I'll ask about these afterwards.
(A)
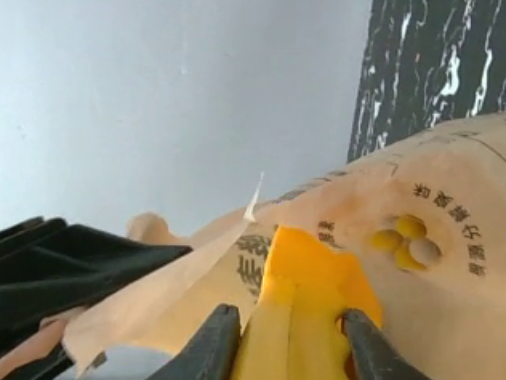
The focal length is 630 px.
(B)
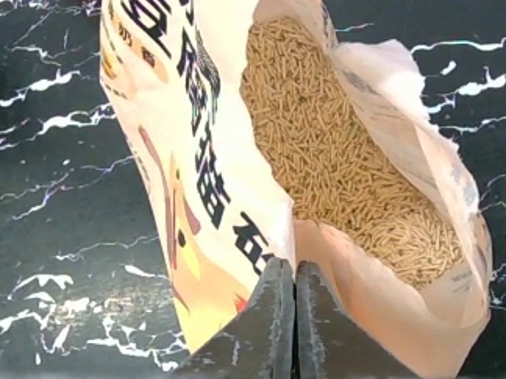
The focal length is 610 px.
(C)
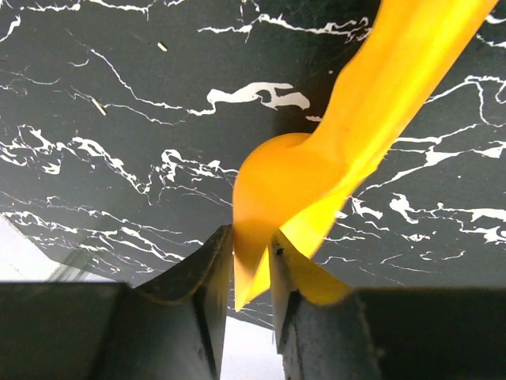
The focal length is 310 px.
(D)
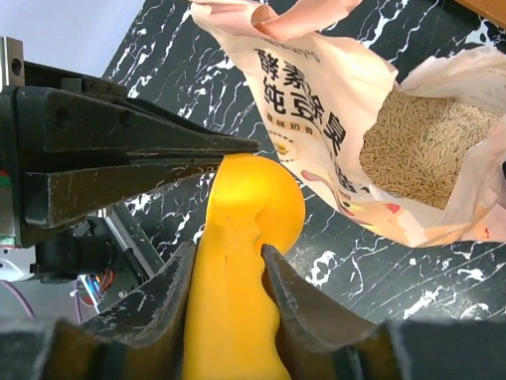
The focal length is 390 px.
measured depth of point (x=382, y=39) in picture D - 17.5 inches
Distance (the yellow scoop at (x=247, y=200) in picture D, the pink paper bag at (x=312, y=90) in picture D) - 4.3 inches
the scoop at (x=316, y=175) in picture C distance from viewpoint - 4.7 inches
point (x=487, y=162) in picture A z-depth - 7.4 inches
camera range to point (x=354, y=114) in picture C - 4.3 inches
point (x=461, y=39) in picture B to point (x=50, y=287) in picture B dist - 11.3 inches
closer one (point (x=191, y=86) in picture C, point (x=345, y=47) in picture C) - point (x=345, y=47) in picture C
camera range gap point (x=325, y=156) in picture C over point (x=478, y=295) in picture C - 3.4 inches
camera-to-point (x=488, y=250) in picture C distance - 6.3 inches
